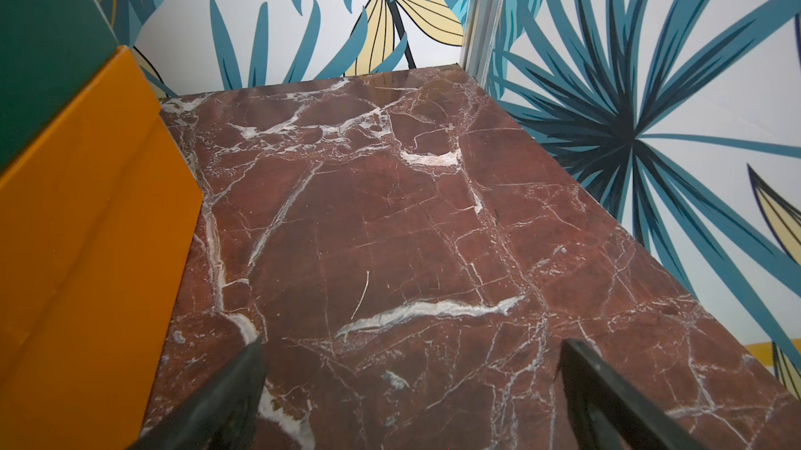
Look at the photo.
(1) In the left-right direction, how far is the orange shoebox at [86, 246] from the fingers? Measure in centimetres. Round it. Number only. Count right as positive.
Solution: -15
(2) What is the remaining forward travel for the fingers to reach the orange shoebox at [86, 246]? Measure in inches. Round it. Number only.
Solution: 2
